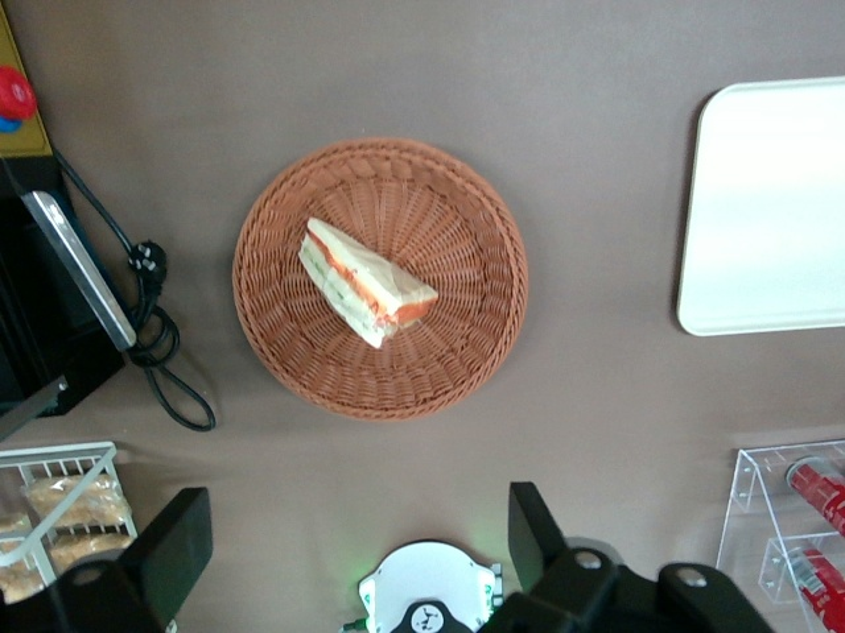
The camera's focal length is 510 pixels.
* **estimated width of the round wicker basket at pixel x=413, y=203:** 288 millimeters
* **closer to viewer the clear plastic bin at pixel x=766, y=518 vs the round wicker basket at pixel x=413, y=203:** The round wicker basket
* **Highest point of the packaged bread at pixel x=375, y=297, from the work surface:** 128 millimeters
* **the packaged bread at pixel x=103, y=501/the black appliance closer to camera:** The black appliance
